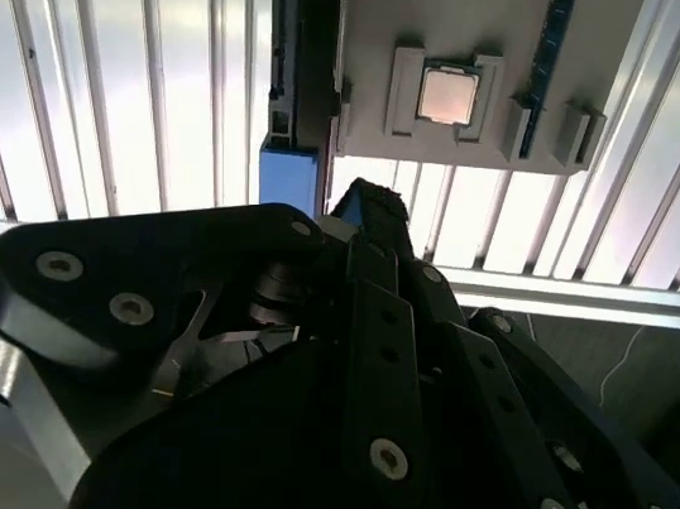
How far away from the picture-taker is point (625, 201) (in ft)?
1.17

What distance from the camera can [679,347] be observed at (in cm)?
155.8

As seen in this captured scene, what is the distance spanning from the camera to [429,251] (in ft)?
1.28

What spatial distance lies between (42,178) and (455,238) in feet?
1.01

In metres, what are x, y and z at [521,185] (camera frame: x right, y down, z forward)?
(0.128, -0.049, 0.353)

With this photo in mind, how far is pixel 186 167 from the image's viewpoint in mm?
354

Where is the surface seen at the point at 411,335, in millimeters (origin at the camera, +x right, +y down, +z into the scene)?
(13, 15, 92)

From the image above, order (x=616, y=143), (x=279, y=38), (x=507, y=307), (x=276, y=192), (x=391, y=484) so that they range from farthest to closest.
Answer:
(x=507, y=307), (x=616, y=143), (x=276, y=192), (x=279, y=38), (x=391, y=484)

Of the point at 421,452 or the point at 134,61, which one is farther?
the point at 134,61

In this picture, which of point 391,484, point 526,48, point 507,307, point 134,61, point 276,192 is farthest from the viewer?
point 507,307

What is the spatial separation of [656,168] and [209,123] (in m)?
0.31

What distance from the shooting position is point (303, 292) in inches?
4.38

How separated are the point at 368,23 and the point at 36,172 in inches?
10.17

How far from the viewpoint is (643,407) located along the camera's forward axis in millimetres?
1664

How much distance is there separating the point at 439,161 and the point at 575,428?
256 millimetres

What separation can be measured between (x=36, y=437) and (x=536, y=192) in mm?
346

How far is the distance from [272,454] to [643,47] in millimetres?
340

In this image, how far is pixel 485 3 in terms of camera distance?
11.05 inches

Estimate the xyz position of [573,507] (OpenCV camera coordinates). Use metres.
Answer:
(0.033, 0.035, 0.070)

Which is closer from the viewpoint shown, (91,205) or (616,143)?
(616,143)

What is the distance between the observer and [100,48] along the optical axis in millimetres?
310

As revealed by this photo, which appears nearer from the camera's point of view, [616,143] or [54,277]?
[54,277]

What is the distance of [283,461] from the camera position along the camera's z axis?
0.217ft
